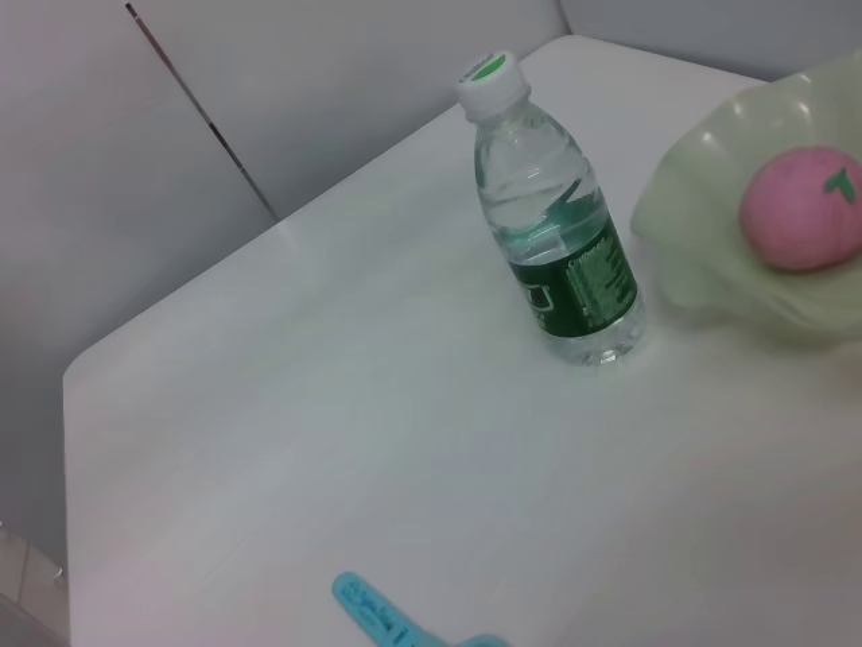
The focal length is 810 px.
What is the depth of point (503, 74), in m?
0.371
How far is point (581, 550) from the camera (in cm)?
38.1
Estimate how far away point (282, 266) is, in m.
0.732
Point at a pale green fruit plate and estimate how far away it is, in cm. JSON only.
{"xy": [707, 268], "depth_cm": 44.5}
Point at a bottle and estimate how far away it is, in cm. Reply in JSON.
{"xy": [540, 194], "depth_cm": 39.9}
